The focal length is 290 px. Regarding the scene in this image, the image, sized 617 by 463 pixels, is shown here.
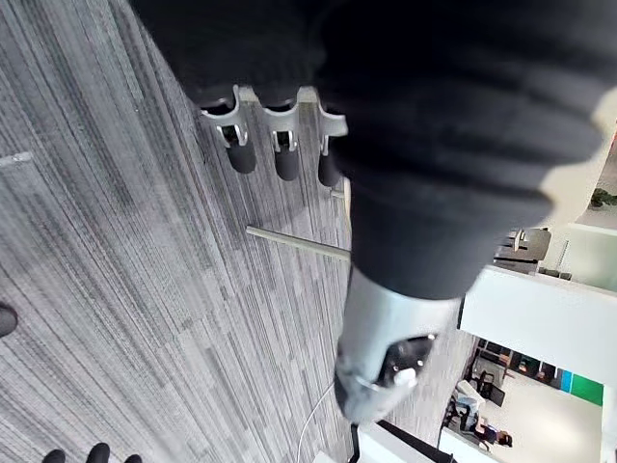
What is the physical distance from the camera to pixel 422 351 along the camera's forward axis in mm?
73

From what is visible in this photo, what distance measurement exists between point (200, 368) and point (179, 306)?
8.69 inches

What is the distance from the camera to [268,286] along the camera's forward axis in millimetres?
947

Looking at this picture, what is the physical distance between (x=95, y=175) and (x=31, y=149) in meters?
0.093

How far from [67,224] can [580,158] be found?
0.677 meters

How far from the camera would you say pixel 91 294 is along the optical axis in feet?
1.875

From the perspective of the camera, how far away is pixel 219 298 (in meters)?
0.813

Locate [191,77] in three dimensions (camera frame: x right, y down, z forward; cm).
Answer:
(-3.0, -3.9, 7.1)

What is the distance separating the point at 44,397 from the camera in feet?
1.803

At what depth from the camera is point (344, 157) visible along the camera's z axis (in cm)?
6.1

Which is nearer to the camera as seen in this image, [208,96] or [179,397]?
[208,96]

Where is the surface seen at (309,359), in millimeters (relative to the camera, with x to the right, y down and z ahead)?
(-27, 512, 1246)

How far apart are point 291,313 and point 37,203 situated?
2.542 ft

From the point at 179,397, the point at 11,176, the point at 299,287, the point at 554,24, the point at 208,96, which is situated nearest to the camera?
the point at 554,24

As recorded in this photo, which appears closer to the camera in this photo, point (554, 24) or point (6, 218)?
point (554, 24)

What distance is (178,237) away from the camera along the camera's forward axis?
682 millimetres

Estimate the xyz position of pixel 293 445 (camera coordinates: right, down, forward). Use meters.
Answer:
(-0.103, 0.934, 1.323)

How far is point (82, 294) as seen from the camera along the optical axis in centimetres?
56.2

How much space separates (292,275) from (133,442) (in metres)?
0.612

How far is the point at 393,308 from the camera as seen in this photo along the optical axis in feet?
0.218

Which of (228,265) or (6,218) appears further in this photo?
(228,265)

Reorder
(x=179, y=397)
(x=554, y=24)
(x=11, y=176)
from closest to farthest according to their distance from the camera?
1. (x=554, y=24)
2. (x=11, y=176)
3. (x=179, y=397)

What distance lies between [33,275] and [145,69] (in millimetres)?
418
